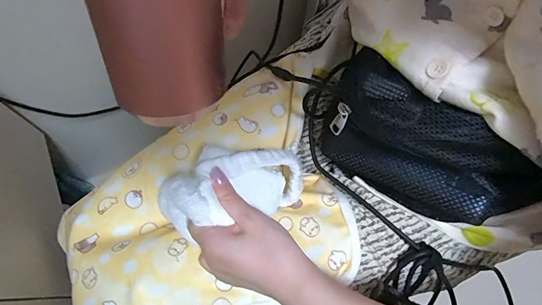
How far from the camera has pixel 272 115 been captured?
382 mm

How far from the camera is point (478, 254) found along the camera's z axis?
1.079ft

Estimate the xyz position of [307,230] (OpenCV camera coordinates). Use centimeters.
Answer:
(3.6, 7.5, 32.9)

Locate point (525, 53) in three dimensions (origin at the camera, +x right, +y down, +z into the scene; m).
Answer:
(0.166, -0.064, 0.222)

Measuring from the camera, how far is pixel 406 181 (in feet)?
1.02

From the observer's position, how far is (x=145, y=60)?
194 mm

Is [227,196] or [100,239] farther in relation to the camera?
[100,239]

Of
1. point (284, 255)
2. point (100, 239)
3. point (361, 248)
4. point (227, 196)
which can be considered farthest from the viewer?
point (100, 239)

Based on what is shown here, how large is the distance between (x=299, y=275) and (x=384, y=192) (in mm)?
138

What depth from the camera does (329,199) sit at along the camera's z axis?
344 millimetres

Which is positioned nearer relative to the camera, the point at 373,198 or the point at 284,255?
the point at 284,255

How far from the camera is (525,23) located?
0.728ft

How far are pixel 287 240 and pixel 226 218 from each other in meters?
0.05

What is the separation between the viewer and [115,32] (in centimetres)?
18.4

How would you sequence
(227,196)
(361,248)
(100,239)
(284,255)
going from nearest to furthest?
(284,255), (227,196), (361,248), (100,239)

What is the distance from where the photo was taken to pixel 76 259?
1.126ft

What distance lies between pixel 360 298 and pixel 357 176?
0.429ft

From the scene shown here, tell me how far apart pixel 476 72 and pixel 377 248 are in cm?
17.5

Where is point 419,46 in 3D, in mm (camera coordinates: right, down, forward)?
(114, -81, 262)

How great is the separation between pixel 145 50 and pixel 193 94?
0.120 feet

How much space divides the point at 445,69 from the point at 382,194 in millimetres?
134

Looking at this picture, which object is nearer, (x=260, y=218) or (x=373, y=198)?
(x=260, y=218)

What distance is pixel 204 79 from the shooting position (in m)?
0.21
